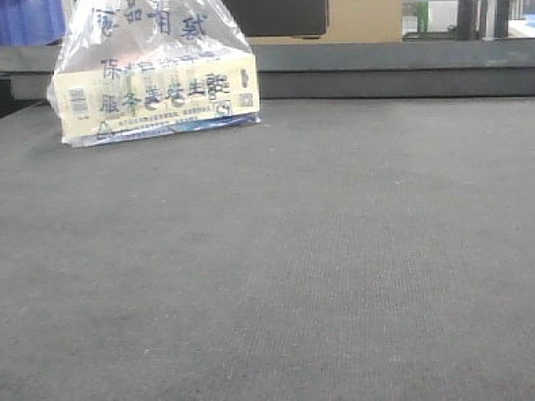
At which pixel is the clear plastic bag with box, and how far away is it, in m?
(164, 57), 0.790 m
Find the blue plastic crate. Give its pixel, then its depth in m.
(24, 10), 1.802 m
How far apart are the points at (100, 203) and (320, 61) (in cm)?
49.5
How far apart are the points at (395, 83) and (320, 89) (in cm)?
11.2
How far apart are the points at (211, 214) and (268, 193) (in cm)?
7.4
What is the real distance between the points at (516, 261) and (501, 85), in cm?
59.6
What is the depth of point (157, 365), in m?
0.35
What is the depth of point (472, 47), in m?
0.96
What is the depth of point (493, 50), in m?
0.96
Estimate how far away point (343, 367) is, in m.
0.34
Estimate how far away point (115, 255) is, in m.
0.48
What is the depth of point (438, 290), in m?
0.42
